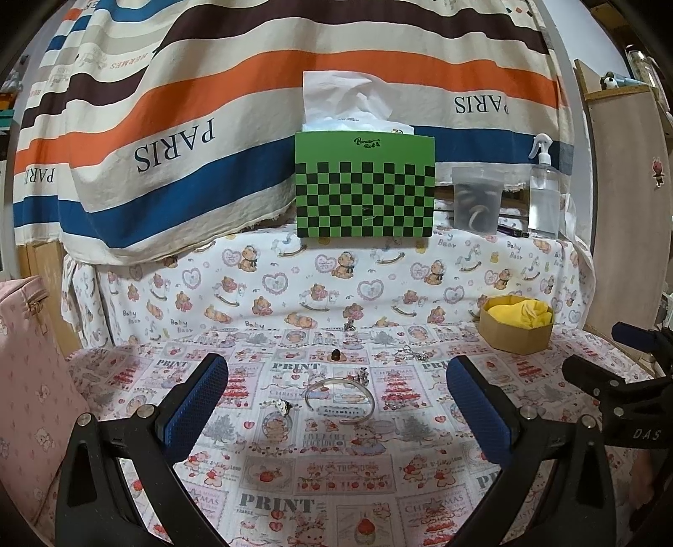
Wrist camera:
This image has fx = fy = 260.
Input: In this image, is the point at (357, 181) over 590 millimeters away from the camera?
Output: no
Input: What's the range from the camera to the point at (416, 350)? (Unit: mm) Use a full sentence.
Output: From the viewpoint of this photo, the point at (416, 350) is 311 millimeters away.
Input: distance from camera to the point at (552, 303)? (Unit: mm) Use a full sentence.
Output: The point at (552, 303) appears at a camera distance of 365 millimeters.
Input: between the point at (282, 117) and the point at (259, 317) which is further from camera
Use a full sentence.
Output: Of the point at (282, 117) and the point at (259, 317), the one sitting further away is the point at (259, 317).
